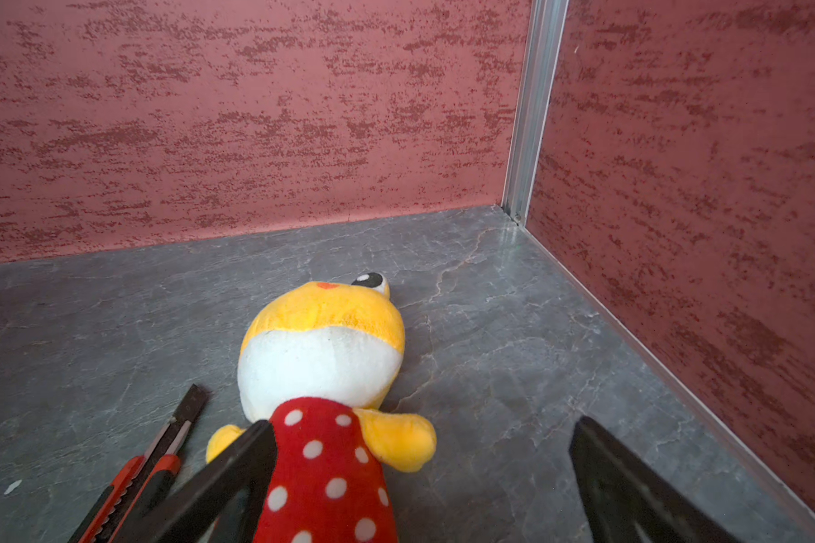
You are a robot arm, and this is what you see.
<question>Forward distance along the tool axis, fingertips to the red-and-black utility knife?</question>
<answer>about 4.7 centimetres</answer>
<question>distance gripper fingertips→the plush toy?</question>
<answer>about 9.3 centimetres</answer>
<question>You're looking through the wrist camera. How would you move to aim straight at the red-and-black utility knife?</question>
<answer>left by 16.3 centimetres; down by 10.4 centimetres</answer>
